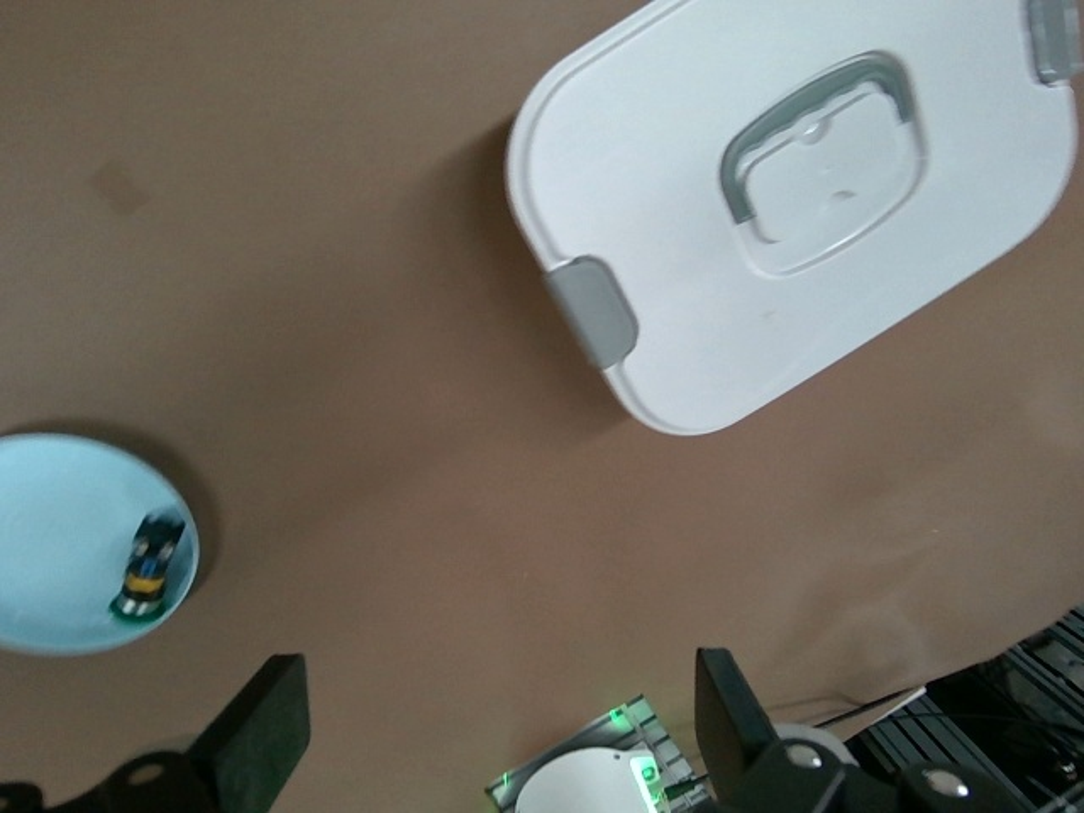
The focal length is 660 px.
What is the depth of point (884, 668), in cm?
78.8
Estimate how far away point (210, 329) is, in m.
0.472
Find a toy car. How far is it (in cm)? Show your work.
Position in the image: (149, 564)
Opposite edges: (131, 620), (169, 513)
Apparent size = sqrt((169 - 131)^2 + (620 - 513)^2) = 114 px
Actual size ≈ 8.7 cm
Depth = focal length * actual size / apparent size = 660 * 8.7 / 114 = 50.4 cm
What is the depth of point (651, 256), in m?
0.368
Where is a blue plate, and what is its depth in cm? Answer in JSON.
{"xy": [61, 544], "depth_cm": 50.0}
